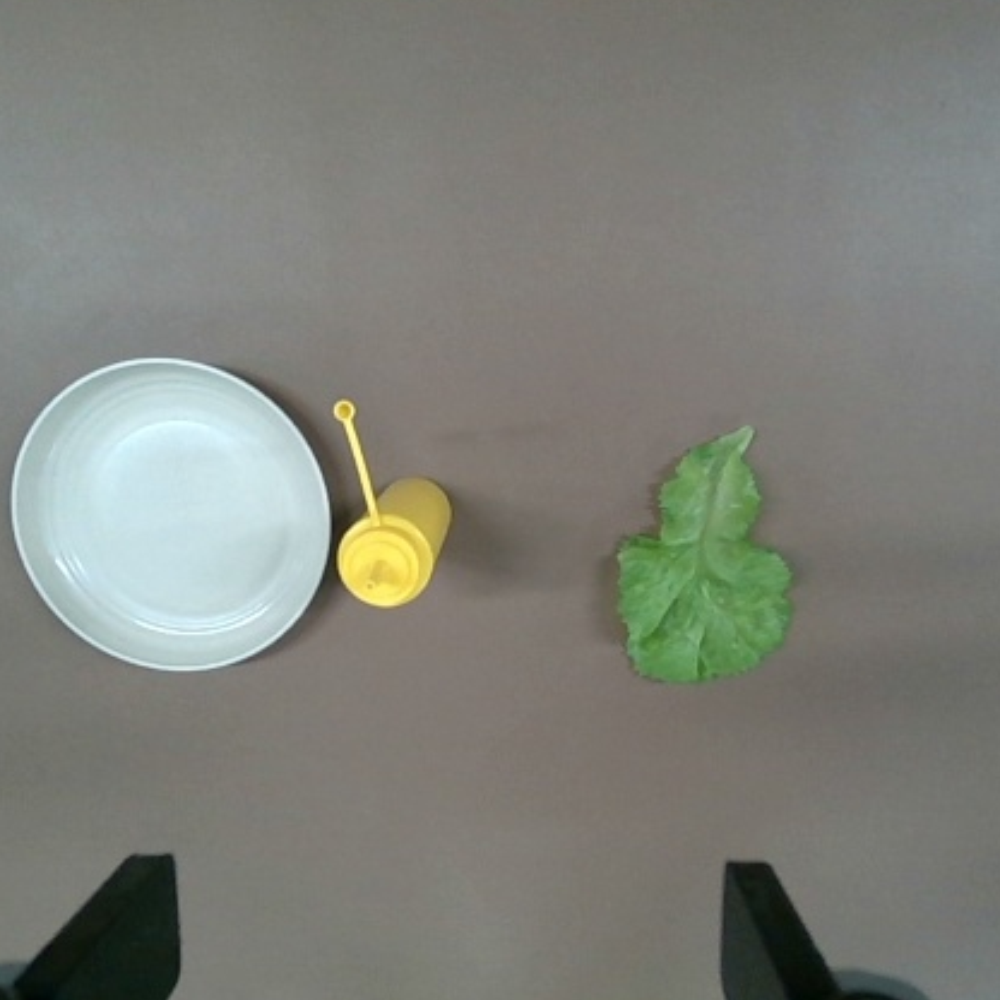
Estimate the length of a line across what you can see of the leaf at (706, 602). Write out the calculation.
Real span ≈ 13.5 cm
Edges: (673, 480), (726, 675)
Span in pixels = √((726 - 673)² + (675 - 480)²) = 202 px
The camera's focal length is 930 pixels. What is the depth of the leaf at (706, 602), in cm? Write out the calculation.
Depth = focal length × real span / span in pixels = 930 × 13.5 / 202 = 62.2 cm
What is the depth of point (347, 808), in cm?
64.7
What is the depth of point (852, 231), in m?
0.57
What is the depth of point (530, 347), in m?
0.58
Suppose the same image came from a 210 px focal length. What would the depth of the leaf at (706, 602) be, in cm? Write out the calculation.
Depth = focal length × real span / span in pixels = 210 × 13.5 / 202 = 14.0 cm
